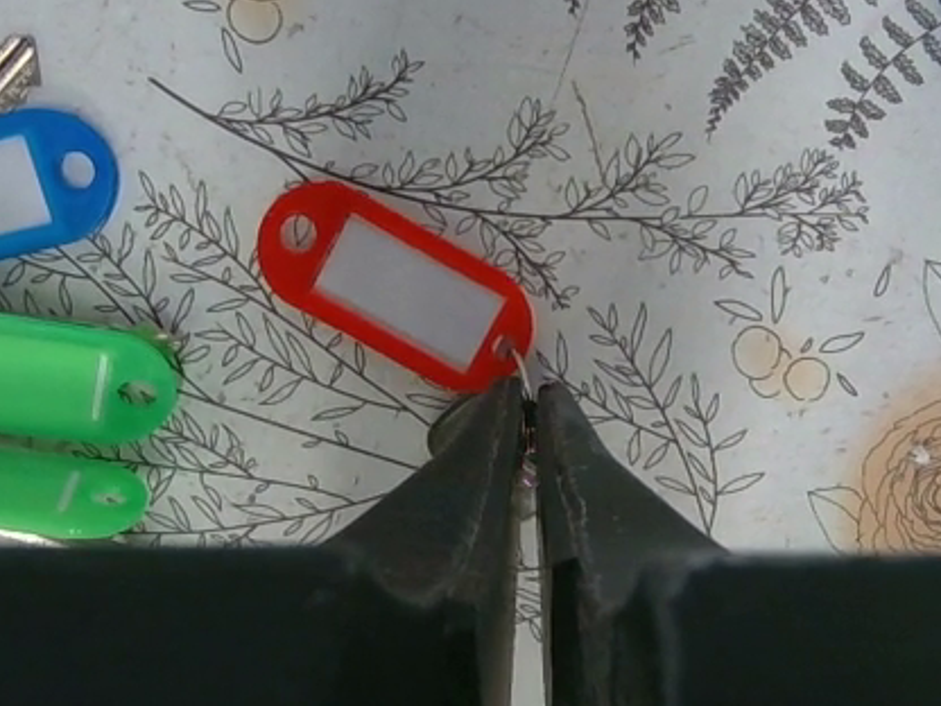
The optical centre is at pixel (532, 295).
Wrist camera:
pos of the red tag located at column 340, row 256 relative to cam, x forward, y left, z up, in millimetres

(148, 32, 6)

